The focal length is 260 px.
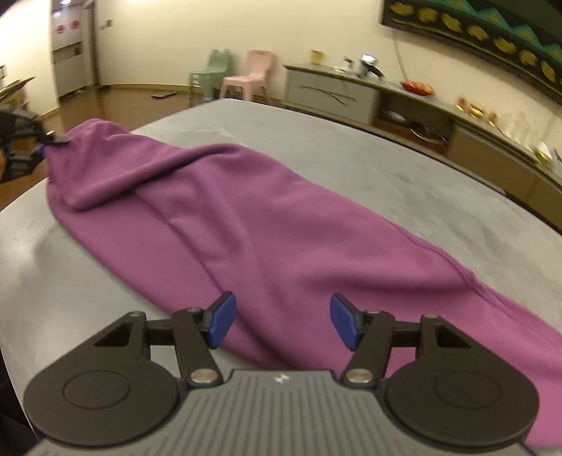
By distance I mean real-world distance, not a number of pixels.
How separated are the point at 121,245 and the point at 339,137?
1.425 feet

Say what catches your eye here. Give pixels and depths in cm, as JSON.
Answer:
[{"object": "grey table", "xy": [404, 182], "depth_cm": 38.3}, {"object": "long low cabinet", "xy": [351, 95], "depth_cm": 138.0}]

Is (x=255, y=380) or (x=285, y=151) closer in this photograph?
(x=255, y=380)

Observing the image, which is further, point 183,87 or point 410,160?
point 183,87

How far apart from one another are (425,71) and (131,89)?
3840 millimetres

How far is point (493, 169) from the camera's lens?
107.9 centimetres

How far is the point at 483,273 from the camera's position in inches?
9.99

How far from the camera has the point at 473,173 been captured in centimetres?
117.5

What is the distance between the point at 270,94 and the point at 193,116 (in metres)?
1.845

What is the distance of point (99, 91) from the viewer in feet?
10.470

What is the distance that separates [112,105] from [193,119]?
301.0 cm

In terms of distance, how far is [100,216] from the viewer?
0.263 metres

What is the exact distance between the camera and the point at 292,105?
5.446 ft

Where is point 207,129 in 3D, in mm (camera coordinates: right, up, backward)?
(-154, 233, -486)

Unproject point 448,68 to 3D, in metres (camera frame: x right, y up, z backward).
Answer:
(1.066, 1.125, -1.160)

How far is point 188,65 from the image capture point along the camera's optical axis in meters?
2.328

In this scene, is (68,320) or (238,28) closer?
(68,320)

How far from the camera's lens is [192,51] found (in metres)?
2.174
